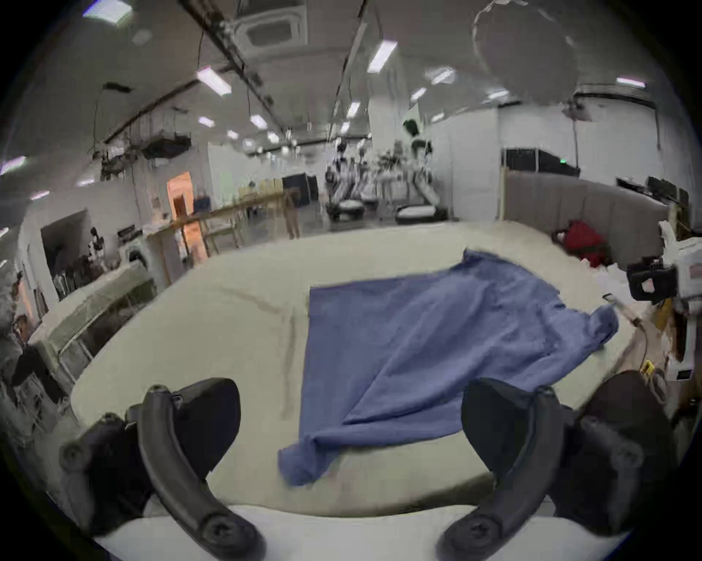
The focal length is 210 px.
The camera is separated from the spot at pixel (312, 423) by 9.0 inches.
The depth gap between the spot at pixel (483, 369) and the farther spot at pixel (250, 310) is 9.4 inches.
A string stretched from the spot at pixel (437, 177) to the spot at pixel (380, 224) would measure 57.7 inches.
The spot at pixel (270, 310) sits 19.2 inches from the camera.
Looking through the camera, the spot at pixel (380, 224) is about 134.6 inches away.
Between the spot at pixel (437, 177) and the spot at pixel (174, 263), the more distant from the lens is the spot at pixel (437, 177).
